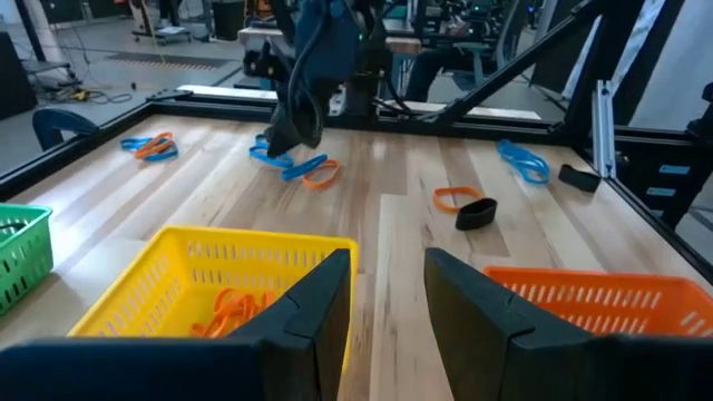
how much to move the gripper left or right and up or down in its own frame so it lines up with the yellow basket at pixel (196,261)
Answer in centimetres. left 14.0 cm, then down 8.5 cm
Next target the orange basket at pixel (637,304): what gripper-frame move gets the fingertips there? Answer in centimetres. right 19.5 cm, then down 10.5 cm, then forward 12.6 cm
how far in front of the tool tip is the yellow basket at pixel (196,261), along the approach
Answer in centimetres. 15.6 cm
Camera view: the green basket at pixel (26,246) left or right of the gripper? left
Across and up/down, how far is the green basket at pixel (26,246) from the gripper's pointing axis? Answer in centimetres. left 26.4 cm, then down 6.8 cm
